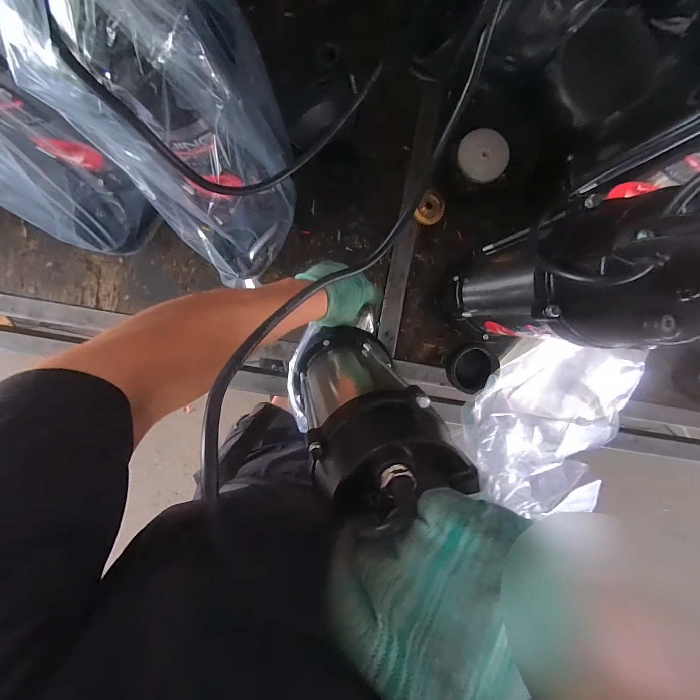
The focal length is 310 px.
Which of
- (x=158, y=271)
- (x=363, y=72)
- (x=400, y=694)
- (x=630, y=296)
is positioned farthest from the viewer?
(x=158, y=271)

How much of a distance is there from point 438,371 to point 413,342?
73mm

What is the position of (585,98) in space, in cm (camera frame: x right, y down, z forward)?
(41.5, -44.4, 55.4)

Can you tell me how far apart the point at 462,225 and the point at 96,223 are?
53.9cm

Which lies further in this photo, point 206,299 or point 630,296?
point 206,299

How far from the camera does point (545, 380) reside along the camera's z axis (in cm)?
51.5

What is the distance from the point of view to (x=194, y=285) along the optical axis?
0.539 metres

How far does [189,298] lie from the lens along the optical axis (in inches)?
10.47

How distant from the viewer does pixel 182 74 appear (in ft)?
0.689

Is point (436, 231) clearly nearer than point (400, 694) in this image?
No

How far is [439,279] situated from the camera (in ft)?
1.794

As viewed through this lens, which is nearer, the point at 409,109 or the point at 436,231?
the point at 409,109

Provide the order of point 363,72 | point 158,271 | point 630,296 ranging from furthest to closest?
1. point 158,271
2. point 363,72
3. point 630,296

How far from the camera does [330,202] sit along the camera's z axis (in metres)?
0.524

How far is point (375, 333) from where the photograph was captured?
21.88 inches

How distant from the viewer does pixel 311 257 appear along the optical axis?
54.3 cm

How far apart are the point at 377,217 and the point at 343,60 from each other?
0.212 m

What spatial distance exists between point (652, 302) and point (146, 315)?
36.2cm

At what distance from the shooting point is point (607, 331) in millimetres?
246

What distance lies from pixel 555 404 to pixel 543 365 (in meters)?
0.076

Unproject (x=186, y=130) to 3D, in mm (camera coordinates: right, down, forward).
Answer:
(-140, -187, 268)

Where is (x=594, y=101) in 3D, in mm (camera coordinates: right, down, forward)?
(425, -431, 544)

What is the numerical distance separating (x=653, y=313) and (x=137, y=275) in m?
0.654
